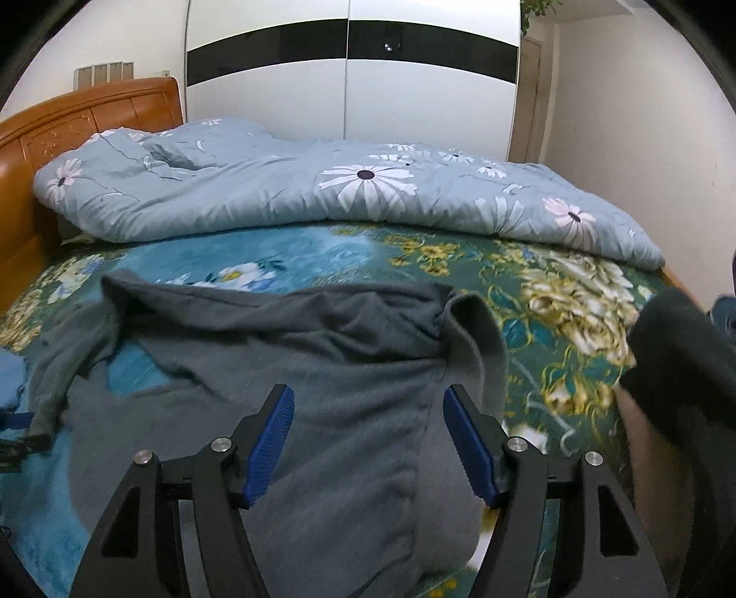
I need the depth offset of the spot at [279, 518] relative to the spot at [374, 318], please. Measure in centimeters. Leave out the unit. -11.2
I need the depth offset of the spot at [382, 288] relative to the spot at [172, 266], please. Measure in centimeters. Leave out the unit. -13.7
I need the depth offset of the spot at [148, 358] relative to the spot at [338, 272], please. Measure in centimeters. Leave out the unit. -13.0
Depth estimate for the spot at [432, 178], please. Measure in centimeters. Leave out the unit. 51.3
